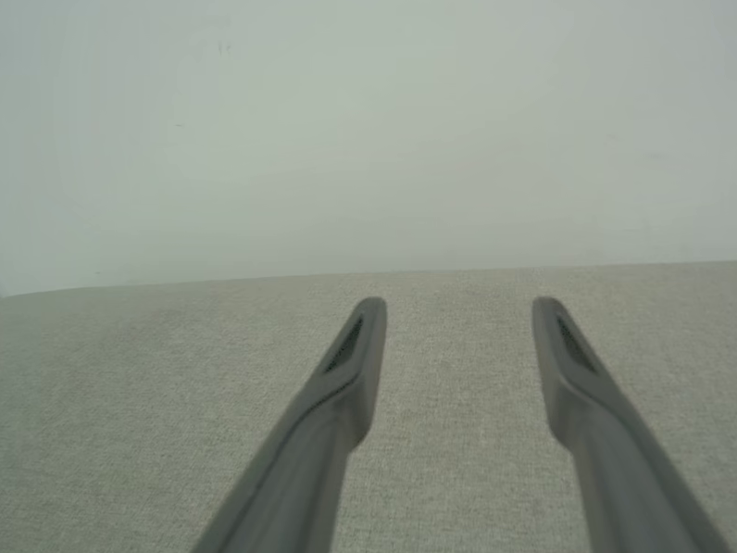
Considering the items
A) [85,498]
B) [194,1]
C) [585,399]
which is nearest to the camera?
[585,399]

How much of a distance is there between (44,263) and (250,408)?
81.3 centimetres

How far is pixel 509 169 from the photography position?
0.588m

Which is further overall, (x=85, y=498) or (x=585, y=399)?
(x=85, y=498)

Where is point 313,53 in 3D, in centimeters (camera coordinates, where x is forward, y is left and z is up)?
(60.5, 6.8, 28.6)

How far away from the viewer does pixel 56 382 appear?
1.316ft

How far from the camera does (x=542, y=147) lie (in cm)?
56.3

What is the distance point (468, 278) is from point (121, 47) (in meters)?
0.585

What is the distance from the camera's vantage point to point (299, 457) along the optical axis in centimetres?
7.3

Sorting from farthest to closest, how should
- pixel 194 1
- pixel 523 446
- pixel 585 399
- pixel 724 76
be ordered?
pixel 194 1 → pixel 724 76 → pixel 523 446 → pixel 585 399

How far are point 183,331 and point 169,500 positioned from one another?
0.662ft

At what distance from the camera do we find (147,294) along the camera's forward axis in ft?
1.888

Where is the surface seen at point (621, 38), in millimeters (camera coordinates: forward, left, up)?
(482, -290, 278)

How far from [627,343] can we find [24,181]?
3.143 ft

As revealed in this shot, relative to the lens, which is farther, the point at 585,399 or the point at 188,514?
the point at 188,514

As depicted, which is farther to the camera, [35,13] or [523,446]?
[35,13]

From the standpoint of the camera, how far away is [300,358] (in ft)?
1.193

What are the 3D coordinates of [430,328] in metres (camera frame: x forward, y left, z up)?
(0.371, -0.050, -0.042)

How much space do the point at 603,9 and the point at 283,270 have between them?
0.576 m

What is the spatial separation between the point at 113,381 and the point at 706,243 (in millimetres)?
681

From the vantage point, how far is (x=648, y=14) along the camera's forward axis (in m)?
0.464

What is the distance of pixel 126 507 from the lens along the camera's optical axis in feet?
0.880

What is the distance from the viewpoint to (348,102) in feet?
2.029
